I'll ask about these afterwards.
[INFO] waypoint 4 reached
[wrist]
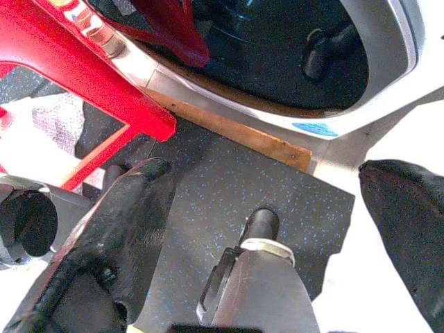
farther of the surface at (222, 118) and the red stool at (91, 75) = the surface at (222, 118)
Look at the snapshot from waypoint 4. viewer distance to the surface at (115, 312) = 6 cm
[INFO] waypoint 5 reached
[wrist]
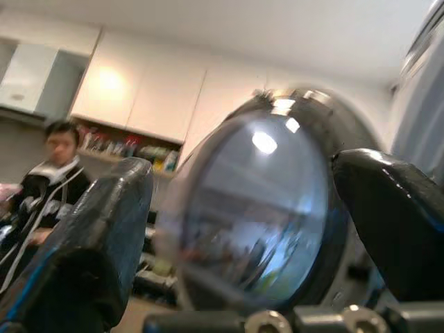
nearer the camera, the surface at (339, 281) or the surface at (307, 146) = the surface at (339, 281)
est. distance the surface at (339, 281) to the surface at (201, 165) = 32 cm
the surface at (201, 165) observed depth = 54 cm
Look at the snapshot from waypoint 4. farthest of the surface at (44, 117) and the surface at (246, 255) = the surface at (44, 117)
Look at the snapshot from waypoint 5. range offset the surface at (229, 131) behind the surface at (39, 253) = 47 cm
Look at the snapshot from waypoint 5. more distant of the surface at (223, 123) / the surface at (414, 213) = the surface at (223, 123)
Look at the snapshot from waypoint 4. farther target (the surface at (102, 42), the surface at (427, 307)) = the surface at (102, 42)
